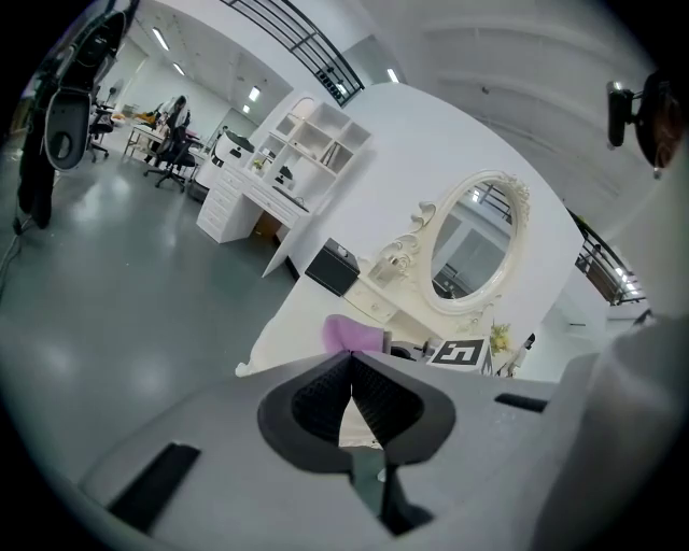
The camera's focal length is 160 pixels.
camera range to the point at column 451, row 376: 7 cm.
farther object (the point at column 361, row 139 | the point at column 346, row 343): The point at column 361, row 139.
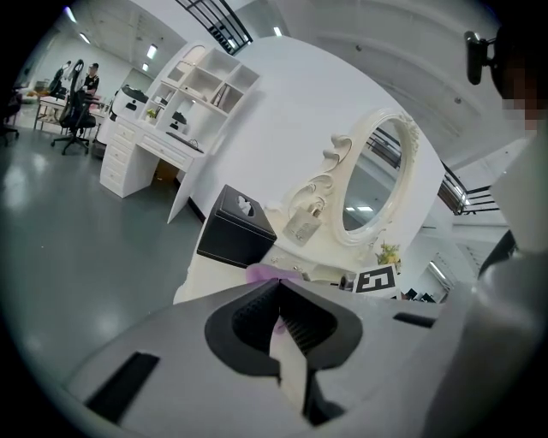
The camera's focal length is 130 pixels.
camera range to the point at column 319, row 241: 48 cm.
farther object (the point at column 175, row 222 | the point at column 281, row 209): The point at column 175, row 222.
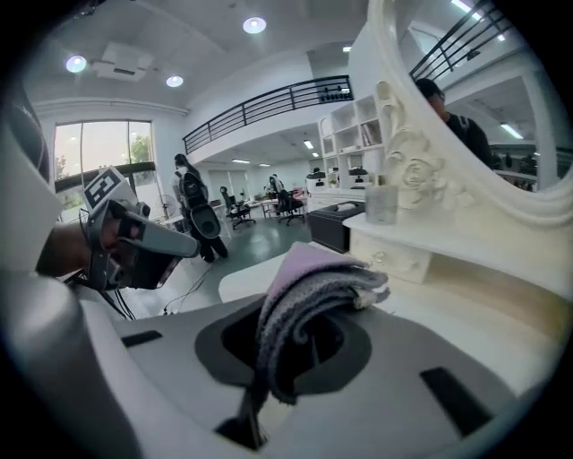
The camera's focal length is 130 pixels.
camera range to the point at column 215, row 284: 142 cm.
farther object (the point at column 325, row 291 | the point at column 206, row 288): The point at column 206, row 288.
